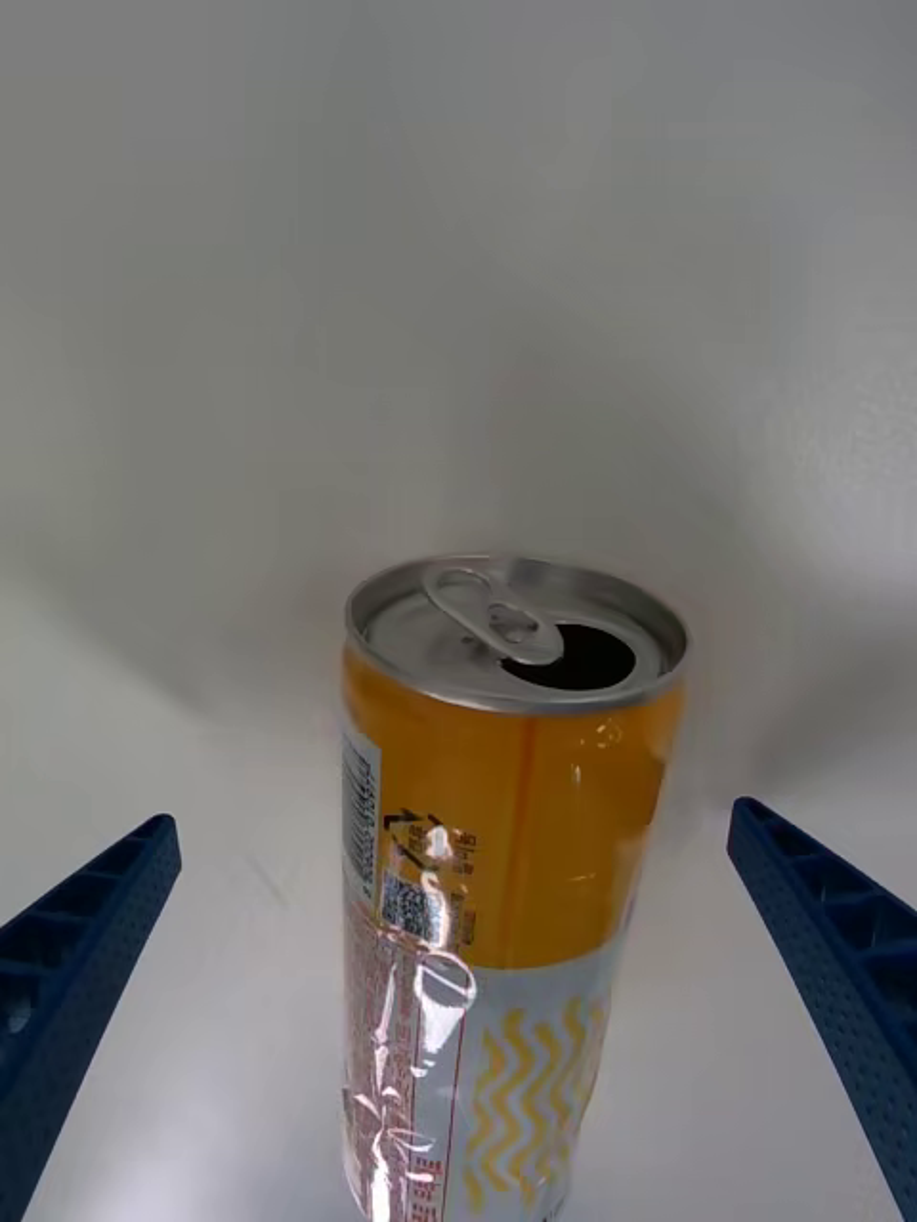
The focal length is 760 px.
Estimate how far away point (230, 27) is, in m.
0.12
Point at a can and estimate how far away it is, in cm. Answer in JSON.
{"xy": [495, 898], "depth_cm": 10.6}
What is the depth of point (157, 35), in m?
0.12
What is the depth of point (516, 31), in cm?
10.9
